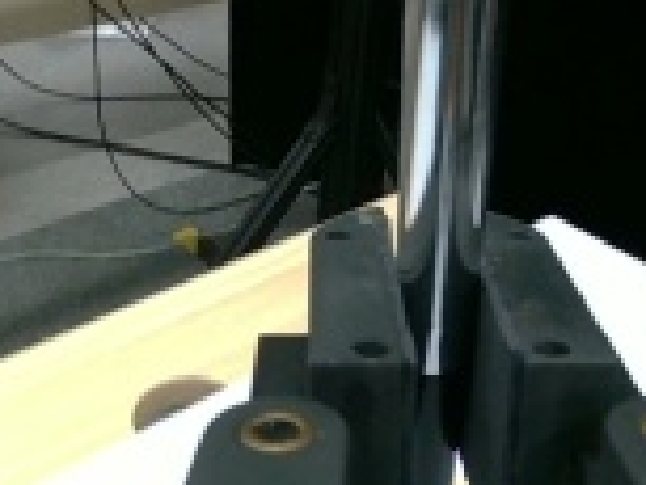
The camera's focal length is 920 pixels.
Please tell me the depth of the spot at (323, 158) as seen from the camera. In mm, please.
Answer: 1476 mm
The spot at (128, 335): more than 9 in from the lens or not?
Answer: yep
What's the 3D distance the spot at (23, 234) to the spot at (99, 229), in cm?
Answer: 13.6 cm
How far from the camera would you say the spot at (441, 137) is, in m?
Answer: 0.086 m
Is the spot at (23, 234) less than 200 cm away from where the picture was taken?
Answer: yep
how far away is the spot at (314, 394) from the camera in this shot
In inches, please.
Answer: 3.1 in
